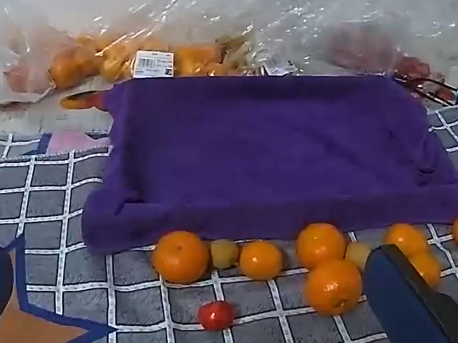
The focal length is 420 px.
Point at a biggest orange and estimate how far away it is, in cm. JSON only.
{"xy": [179, 258], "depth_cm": 29.9}
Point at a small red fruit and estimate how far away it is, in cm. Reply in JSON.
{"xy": [217, 314], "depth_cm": 26.9}
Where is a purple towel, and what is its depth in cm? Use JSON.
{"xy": [210, 157], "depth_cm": 42.6}
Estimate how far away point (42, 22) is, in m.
0.468
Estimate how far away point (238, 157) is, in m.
0.426
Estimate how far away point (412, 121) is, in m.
0.434
